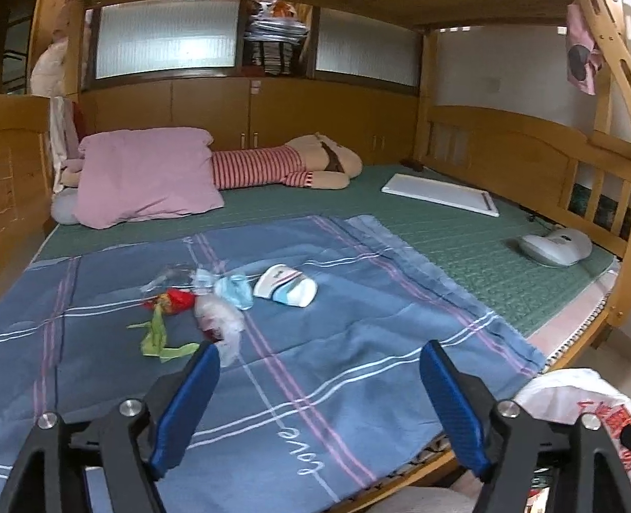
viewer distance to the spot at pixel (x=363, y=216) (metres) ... 0.922
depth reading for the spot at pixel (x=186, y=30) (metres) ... 1.135
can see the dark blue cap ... No.
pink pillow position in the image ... (x=146, y=175)
